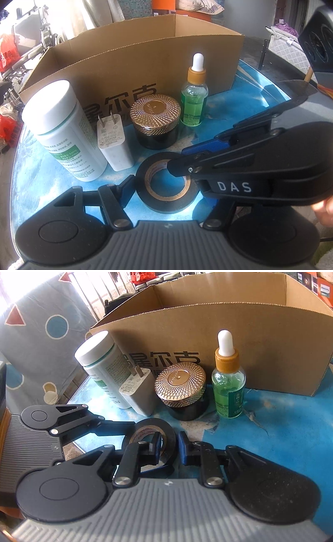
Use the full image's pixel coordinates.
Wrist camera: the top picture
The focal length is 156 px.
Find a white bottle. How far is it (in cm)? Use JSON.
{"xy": [62, 133], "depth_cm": 10.7}
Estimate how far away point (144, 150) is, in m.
0.199
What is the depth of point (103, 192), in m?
0.090
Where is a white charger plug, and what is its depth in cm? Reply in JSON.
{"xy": [114, 141], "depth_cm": 14.7}
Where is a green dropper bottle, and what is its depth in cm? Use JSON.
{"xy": [194, 97], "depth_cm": 18.1}
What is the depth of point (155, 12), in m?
1.191
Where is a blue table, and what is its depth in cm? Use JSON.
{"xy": [41, 176], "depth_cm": 17.1}
